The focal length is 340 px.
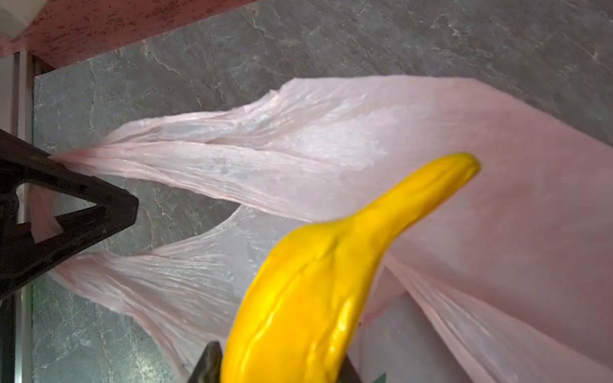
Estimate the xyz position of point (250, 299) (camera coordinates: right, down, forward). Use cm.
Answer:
(-1.4, 2.4, 8.2)

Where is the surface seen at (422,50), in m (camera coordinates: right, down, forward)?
(0.130, -0.152, 0.399)

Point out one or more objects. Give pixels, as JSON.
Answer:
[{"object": "bag", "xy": [521, 216]}]

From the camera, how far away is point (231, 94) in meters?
0.379

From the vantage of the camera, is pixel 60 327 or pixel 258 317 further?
pixel 60 327

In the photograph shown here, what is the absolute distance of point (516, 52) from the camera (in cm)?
39.6

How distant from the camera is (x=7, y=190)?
0.121 m

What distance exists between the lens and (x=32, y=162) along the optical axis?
126 millimetres

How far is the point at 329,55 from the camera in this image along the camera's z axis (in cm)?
39.9

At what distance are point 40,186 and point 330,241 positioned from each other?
0.129 meters

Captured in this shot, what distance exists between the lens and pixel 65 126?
36.5 centimetres

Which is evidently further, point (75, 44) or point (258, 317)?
point (75, 44)

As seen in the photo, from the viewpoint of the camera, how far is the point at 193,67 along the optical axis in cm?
39.5

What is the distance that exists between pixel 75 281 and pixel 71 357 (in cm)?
17.6

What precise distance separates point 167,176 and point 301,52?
0.302 metres

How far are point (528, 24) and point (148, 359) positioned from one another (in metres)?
0.511

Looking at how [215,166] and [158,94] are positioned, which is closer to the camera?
[215,166]

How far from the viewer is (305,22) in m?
0.420
